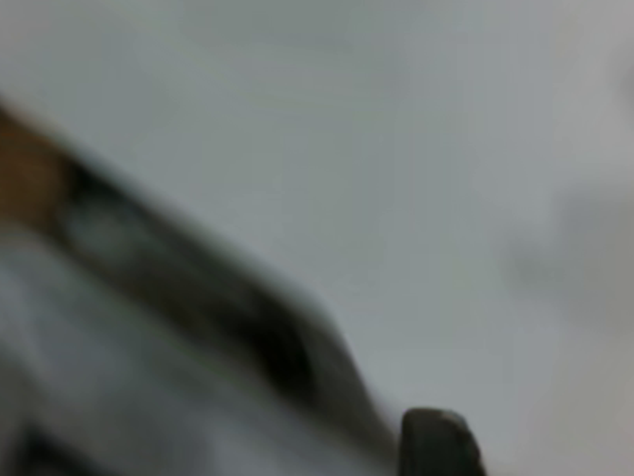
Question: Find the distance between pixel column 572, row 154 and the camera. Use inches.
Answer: roughly 14.7 in

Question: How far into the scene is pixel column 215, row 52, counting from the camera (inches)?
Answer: roughly 16.0 in

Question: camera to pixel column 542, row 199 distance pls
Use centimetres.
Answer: roughly 37.9 cm

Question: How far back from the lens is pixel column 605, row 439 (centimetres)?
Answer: roughly 39.1 cm

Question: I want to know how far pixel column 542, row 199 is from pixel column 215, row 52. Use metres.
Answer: roughly 0.149 m

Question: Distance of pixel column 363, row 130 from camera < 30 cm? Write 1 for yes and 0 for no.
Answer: 0

